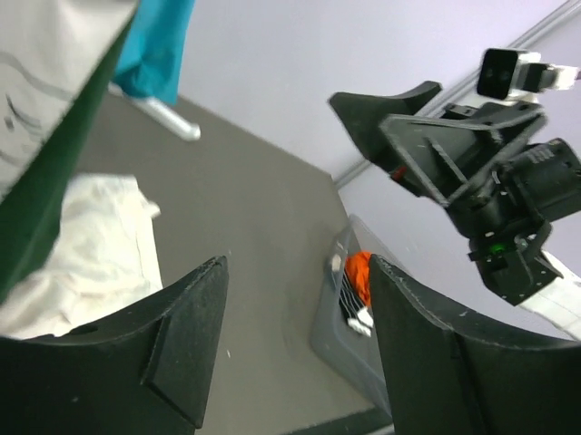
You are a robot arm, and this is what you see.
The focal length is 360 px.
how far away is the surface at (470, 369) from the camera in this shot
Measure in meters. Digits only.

0.060

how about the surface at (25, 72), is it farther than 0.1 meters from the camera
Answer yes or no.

yes

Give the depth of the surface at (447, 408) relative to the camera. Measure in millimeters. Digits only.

70

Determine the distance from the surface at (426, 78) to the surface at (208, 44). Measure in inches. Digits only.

23.1

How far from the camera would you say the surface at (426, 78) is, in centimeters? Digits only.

96.5

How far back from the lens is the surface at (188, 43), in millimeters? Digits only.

722

